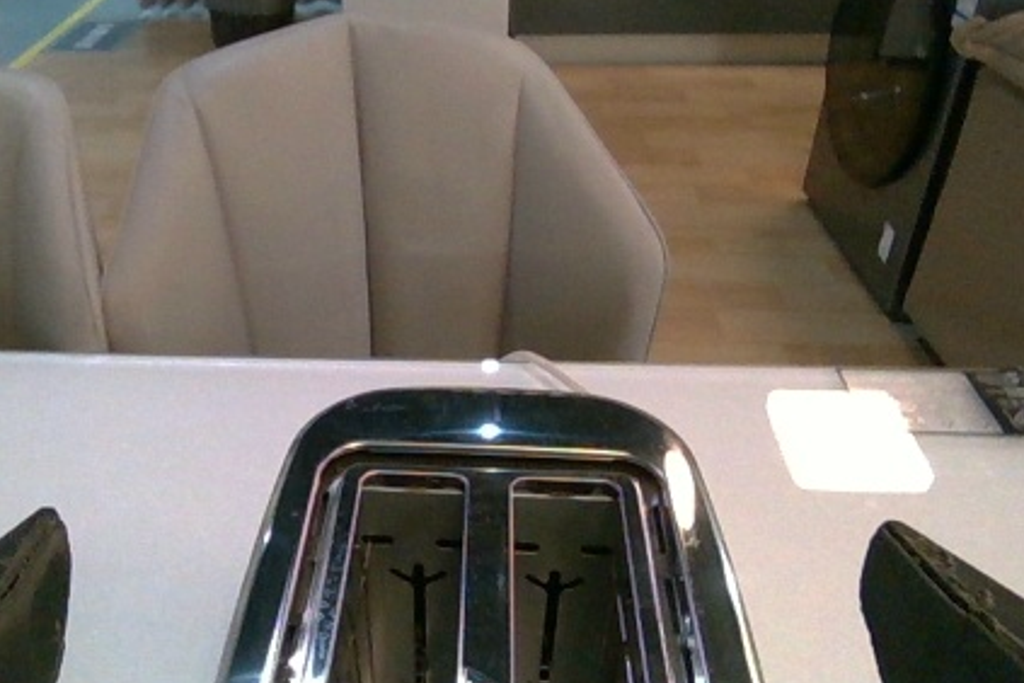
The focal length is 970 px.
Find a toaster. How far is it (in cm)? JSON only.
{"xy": [495, 672], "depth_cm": 27.5}
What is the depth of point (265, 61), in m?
0.868
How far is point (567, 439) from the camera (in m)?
0.354
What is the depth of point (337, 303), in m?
0.946
